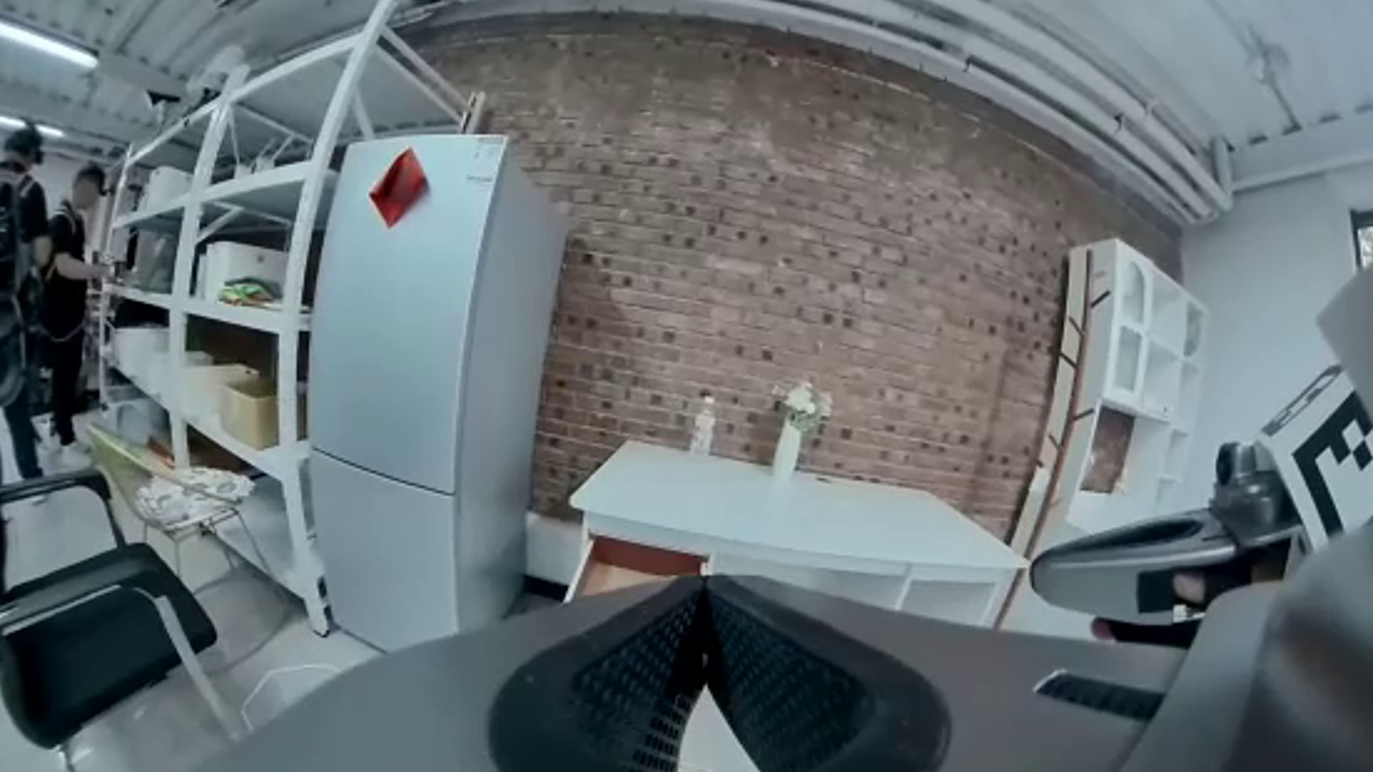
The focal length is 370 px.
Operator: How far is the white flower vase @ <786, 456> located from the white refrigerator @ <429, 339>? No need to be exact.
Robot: 106 centimeters
